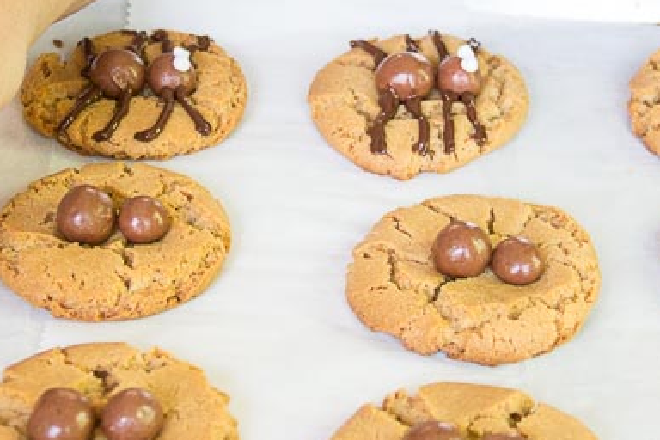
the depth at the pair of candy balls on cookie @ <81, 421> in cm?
67.5 centimeters
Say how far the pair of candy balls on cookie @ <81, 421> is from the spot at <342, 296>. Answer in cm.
10.4 centimeters
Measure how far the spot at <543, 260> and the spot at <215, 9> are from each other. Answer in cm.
17.7 centimeters
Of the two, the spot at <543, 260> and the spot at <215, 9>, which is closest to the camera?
the spot at <543, 260>
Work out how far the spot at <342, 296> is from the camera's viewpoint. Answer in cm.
74.2 centimeters
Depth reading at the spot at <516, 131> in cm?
81.3 centimeters
